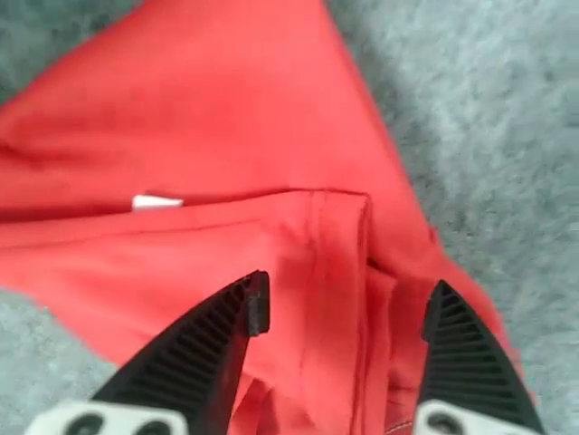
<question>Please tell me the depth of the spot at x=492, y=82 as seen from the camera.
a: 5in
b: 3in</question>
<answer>a</answer>
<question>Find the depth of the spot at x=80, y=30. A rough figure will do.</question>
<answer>5in</answer>
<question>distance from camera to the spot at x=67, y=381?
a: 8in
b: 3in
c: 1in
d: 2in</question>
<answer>a</answer>
